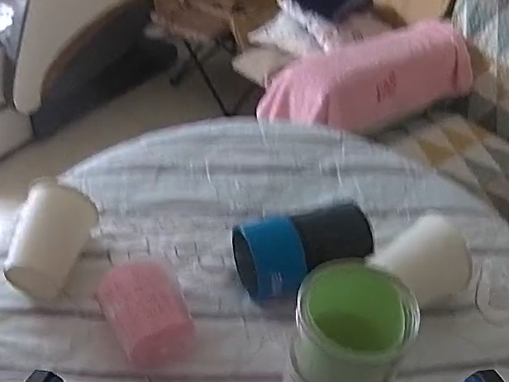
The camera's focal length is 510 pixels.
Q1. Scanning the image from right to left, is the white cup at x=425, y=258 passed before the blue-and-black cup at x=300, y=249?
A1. yes

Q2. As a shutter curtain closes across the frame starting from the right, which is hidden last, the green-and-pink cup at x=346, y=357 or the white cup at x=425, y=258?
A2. the green-and-pink cup

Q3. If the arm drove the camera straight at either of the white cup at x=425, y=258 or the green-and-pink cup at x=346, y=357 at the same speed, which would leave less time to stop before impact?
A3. the green-and-pink cup

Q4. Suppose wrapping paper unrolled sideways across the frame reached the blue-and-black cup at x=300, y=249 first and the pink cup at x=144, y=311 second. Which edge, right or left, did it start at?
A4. right

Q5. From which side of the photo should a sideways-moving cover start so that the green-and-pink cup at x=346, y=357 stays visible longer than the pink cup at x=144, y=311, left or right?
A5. left

